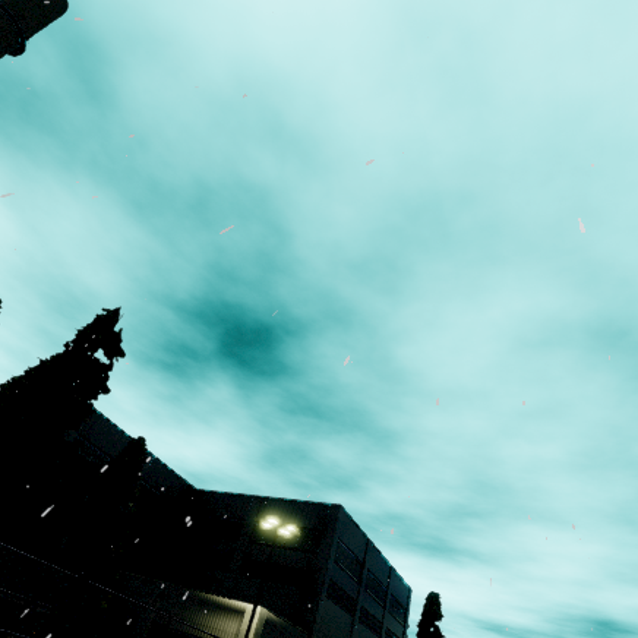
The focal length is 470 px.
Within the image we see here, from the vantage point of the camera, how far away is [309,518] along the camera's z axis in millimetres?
39274

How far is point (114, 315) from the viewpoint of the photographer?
23.5 meters

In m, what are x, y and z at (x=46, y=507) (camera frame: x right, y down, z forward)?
(-5.34, 3.79, 8.64)

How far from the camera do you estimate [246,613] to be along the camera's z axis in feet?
90.0

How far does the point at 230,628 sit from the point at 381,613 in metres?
24.3

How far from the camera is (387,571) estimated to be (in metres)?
48.0

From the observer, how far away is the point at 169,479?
1694 inches

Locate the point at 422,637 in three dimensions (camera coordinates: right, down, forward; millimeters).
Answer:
(15052, 47682, 65567)

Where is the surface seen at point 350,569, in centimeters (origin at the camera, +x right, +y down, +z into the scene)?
(274, 2303, 4020)

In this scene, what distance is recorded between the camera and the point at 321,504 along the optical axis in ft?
131

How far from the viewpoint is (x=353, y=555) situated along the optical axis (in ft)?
134

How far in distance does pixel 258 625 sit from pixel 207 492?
1992 centimetres

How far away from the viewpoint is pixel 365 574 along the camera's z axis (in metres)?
42.2

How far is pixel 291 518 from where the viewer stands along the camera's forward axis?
39905mm
